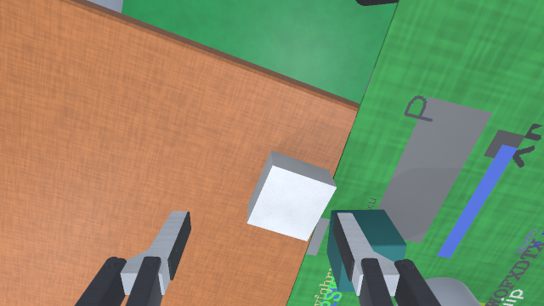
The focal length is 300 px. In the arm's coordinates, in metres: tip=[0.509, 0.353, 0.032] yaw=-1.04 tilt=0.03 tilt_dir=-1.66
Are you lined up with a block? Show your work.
Block: pixel (290, 196)
Where the gripper would land: (261, 168)
Error right in the picture ≈ 0.018 m
Error up in the picture ≈ -0.008 m
Picture right, in the arm's axes = (cos(yaw), sin(yaw)) = (cos(-1.04), sin(-1.04)) = (0.506, -0.862)
Picture up, in the arm's axes = (-sin(yaw), cos(yaw)) = (0.862, 0.506)
Move = error right * picture right + error up * picture up = 0.018 * (0.506, -0.862) + (-0.008) * (0.862, 0.506) = (0.002, -0.020) m
Target = tip + move = (0.509, 0.353) + (0.002, -0.020) = (0.511, 0.333) m
Distance to move = sqrt(0.002^2 + (-0.020)^2) = 0.02010 m
Lined up (within 0.02 m)? 0.02010 >= 0.02, so no
